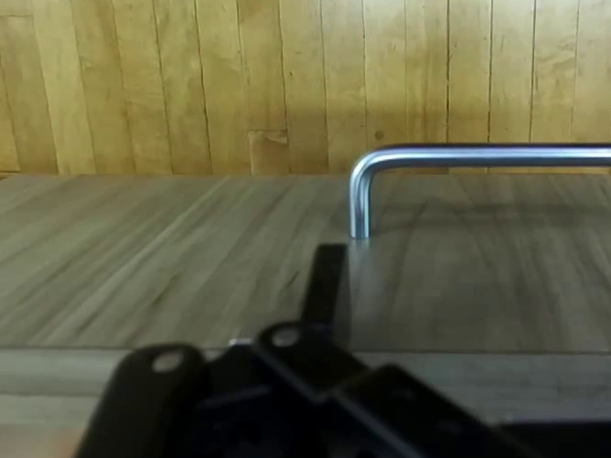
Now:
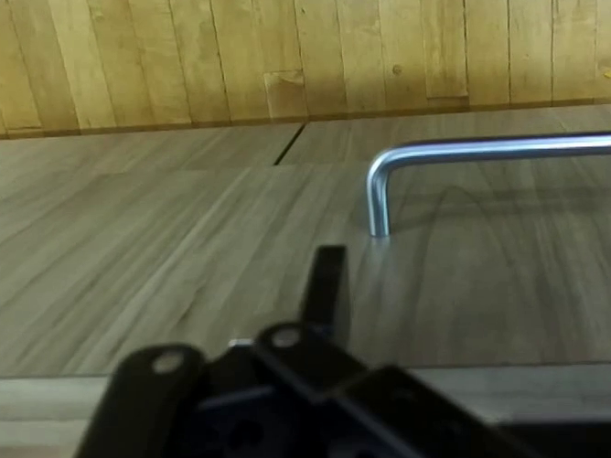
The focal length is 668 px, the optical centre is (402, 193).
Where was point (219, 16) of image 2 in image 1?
[208, 74]
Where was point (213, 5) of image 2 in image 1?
[203, 63]
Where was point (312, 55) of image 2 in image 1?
[297, 116]
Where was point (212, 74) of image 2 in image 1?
[197, 129]
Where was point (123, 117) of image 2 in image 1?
[104, 165]
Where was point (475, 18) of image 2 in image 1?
[457, 91]
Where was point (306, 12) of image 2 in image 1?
[294, 75]
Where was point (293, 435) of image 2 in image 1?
on the gripper
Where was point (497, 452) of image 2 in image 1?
on the gripper
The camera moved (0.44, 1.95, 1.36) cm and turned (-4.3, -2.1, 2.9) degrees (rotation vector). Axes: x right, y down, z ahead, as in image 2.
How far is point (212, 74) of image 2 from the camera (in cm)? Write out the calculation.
In image 1: (197, 129)
Lens distortion: small
Without the rotation = (197, 129) rotated by (4.3, 2.1, -2.9) degrees = (217, 89)
Shift in y = 89 - 74 = 15 px
Pixels from centre = 89 - 193 = -104 px
Depth = (focal length · move down - pixels from centre · move ahead) / shift = (668 · 1.95 - (-104) · 1.36) / 15 = (1302.6 - (-141.44)) / 15 = 1444.04 / 15 = 96.3 cm
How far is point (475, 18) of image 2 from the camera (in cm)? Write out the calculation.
In image 1: (457, 91)
Lens distortion: small
Without the rotation = (457, 91) rotated by (4.3, 2.1, -2.9) degrees = (476, 35)
Shift in y = 35 - 18 = 17 px
Pixels from centre = 35 - 193 = -158 px
Depth = (focal length · move down - pixels from centre · move ahead) / shift = (668 · 1.95 - (-158) · 1.36) / 17 = (1302.6 - (-214.88)) / 17 = 1517.48 / 17 = 89.3 cm
